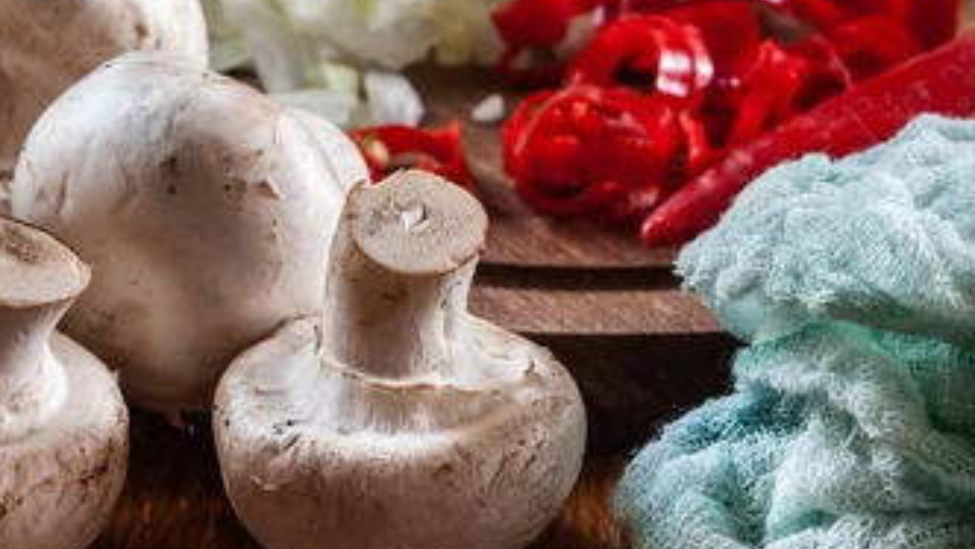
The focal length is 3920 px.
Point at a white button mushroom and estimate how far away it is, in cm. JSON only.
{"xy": [397, 412], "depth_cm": 51.7}
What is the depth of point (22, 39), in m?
0.57
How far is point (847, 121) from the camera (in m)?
0.58
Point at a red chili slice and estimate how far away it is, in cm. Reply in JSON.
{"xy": [591, 151], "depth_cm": 59.6}
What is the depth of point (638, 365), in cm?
56.1
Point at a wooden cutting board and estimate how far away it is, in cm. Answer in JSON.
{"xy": [585, 259], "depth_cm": 58.3}
